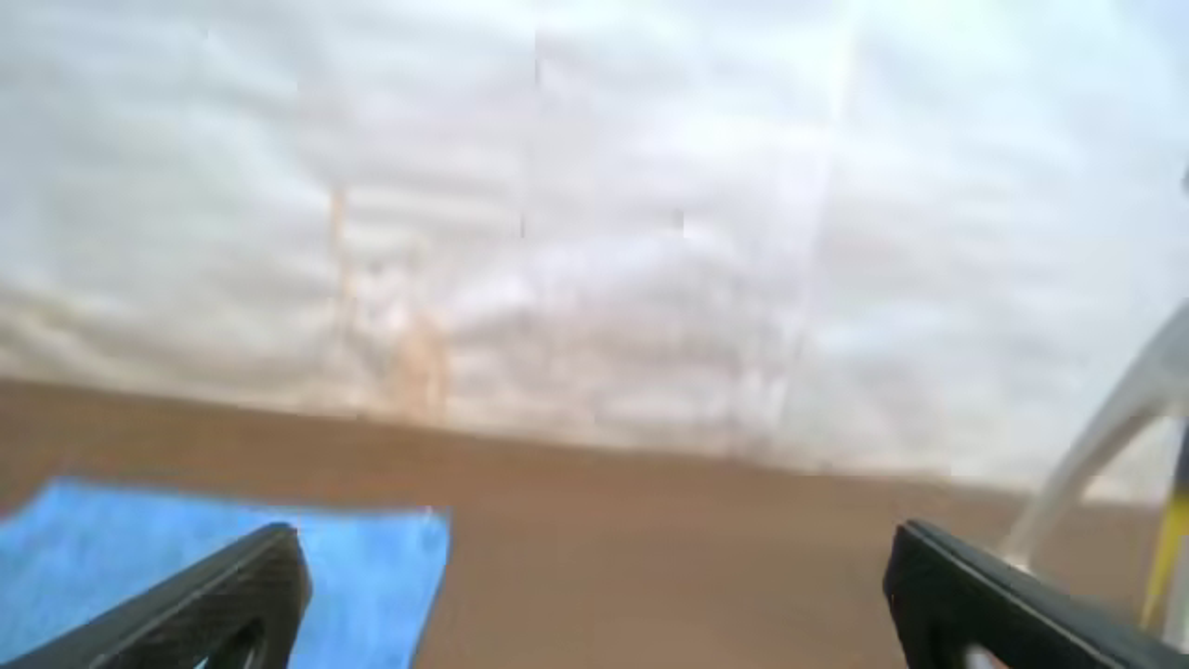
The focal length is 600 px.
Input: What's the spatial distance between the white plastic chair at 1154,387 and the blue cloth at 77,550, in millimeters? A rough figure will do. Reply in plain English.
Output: I get 714 mm.
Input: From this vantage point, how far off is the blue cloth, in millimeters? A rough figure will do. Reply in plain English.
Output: It's roughly 388 mm from the lens.
